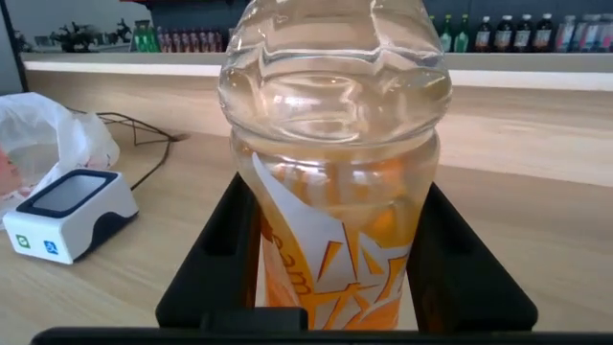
Query: Camera-to-spot at 47,315 range? Roughly is fine. Write numbers in words.
Result: thirty-three centimetres
Query: Camera-to-spot at 460,62 range? Roughly is fine. Write numbers in words.
Result: forty-two centimetres
Query: Camera-to-spot at 159,66 range? Roughly is fine. Write numbers in words.
Result: fifty-nine centimetres
Query: Camera-to-spot at 229,224 range? Roughly is fine. Write numbers in words.
Result: nine centimetres
Query: Camera-to-spot at 73,210 range? Roughly is fine. Write numbers in words.
Result: thirty-eight centimetres
Query: Camera-to-spot at 188,309 range? Roughly is fine. Write numbers in words.
Result: seven centimetres
Query: Depth of the spot at 83,300 from the viewer? Roughly is fine. Write numbers in words.
Result: thirty-four centimetres
